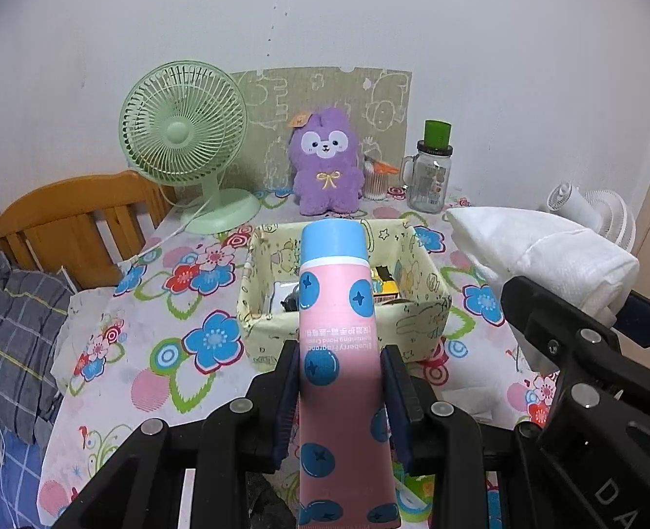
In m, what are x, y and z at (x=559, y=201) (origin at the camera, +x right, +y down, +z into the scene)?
(0.592, -0.167, 0.579)

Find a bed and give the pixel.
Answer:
(20, 475)

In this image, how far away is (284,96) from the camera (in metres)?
0.565

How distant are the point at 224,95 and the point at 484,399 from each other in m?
0.529

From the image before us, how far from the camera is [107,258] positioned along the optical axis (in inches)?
30.03

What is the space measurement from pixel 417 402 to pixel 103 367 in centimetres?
40.5

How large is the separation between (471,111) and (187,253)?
2.253 feet

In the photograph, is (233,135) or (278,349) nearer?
(278,349)

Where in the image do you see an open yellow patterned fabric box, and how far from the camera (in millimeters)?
[432, 316], 263 millimeters

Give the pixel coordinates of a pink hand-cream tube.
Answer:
(337,351)

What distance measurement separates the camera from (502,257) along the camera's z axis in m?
0.108

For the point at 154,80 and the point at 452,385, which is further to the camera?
the point at 154,80

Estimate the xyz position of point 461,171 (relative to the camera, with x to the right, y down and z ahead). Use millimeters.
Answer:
(342, -237, 676)

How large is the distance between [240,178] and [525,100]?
74.6cm

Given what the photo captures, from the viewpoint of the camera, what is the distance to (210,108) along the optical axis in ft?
1.253

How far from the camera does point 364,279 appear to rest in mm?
113

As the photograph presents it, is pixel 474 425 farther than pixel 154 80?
No

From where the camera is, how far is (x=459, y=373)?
0.299 m

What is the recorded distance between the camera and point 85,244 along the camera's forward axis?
703mm

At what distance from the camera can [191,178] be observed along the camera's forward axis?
1.513ft
